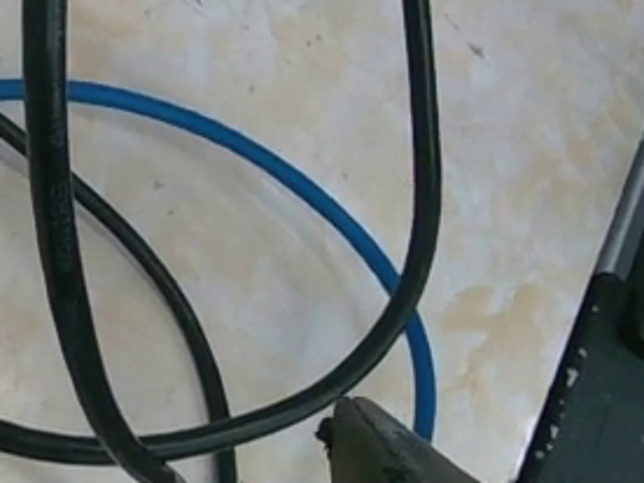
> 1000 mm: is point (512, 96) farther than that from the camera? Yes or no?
no
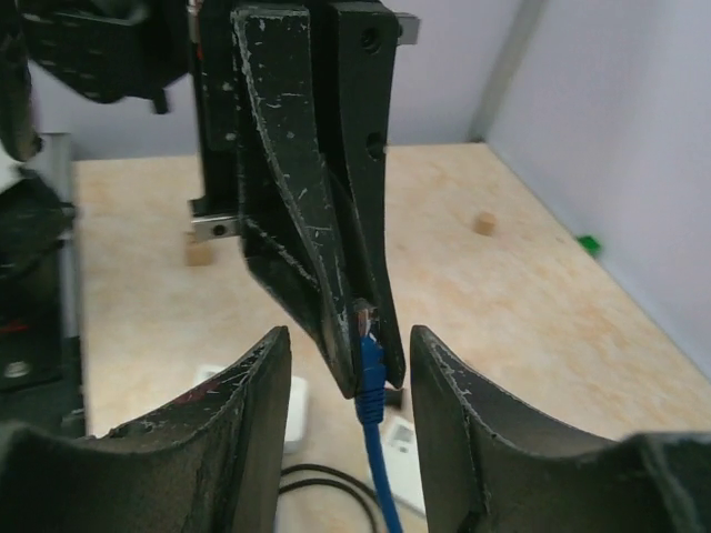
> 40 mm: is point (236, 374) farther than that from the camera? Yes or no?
yes
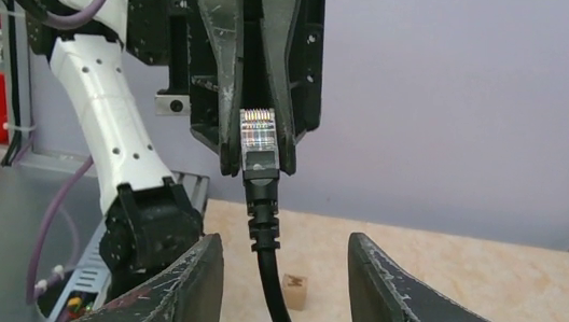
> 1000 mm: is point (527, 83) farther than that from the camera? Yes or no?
no
